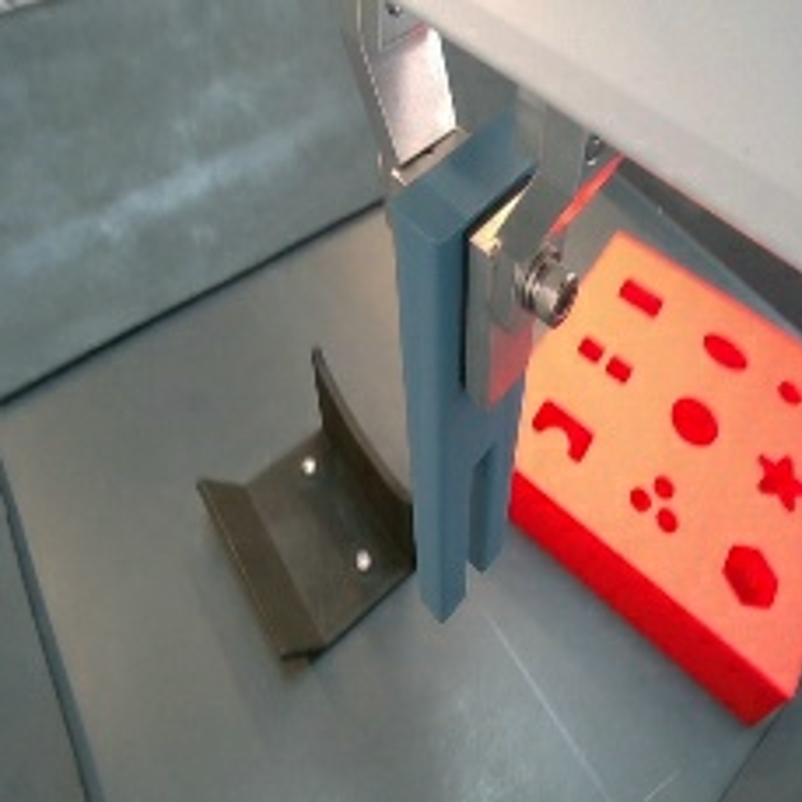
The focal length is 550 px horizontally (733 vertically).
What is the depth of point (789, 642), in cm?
33.4
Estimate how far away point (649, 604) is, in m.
0.363
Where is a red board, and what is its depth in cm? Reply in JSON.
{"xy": [688, 457], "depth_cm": 39.3}
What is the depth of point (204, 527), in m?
0.406
